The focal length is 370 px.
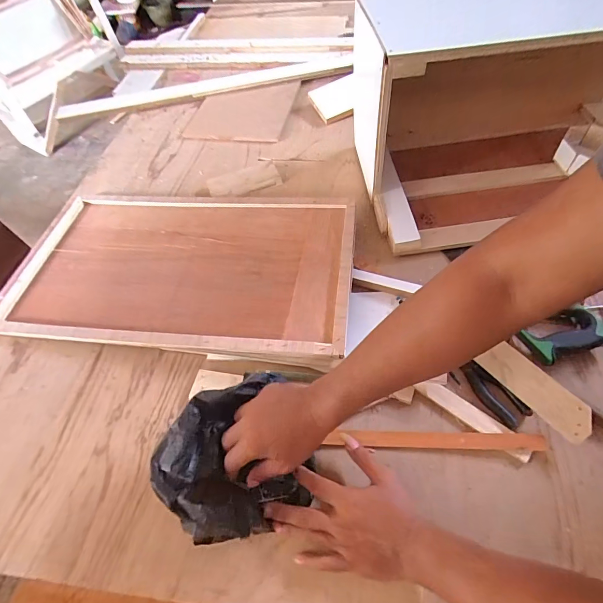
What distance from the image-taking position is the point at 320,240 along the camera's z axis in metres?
0.661

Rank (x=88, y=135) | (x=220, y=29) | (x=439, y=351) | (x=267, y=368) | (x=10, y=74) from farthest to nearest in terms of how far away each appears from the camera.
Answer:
(x=88, y=135) → (x=10, y=74) → (x=220, y=29) → (x=267, y=368) → (x=439, y=351)

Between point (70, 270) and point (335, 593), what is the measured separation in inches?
26.25

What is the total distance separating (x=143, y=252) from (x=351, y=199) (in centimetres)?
41.3

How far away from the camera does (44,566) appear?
48.5 centimetres

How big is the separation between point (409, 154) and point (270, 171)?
0.320 metres

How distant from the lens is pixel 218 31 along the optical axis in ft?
4.438

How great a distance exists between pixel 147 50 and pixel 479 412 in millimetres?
1331

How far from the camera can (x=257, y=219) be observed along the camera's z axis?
0.724 m

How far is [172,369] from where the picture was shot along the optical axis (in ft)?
2.002

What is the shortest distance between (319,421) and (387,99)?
1.549 ft

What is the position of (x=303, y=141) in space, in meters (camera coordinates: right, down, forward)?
(0.006, -0.385, 0.859)

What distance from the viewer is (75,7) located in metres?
1.949

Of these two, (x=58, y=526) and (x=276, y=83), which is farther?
(x=276, y=83)

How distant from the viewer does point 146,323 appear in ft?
2.073

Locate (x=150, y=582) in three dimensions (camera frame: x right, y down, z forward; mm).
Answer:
(-171, 321, 464)

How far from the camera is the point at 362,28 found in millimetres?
695

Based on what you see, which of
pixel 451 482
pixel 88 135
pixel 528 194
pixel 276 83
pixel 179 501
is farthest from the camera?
pixel 88 135

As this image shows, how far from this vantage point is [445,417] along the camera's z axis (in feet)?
1.677

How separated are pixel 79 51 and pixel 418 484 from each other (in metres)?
2.694

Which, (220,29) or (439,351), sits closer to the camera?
(439,351)

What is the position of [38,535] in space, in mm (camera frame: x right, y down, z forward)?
(-322, 287, 503)
